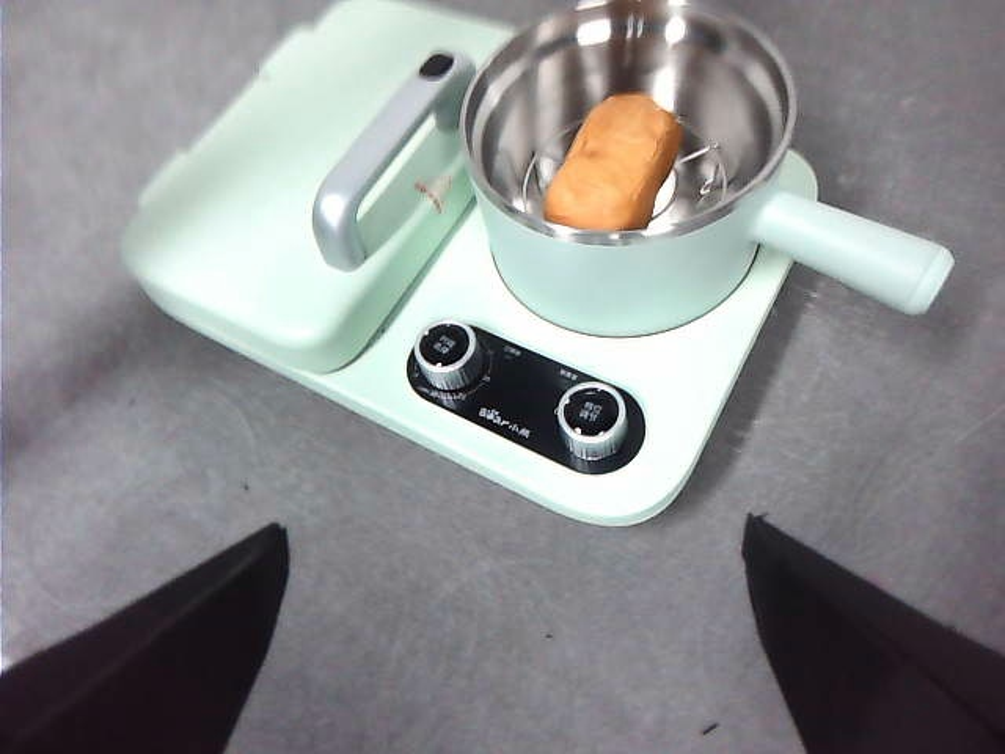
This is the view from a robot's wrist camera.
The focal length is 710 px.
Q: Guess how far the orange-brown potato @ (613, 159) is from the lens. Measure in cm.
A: 33
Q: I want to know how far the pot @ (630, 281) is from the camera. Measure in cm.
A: 34
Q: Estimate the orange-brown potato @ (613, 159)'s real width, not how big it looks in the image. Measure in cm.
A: 5
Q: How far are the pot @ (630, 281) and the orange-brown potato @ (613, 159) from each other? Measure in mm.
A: 57
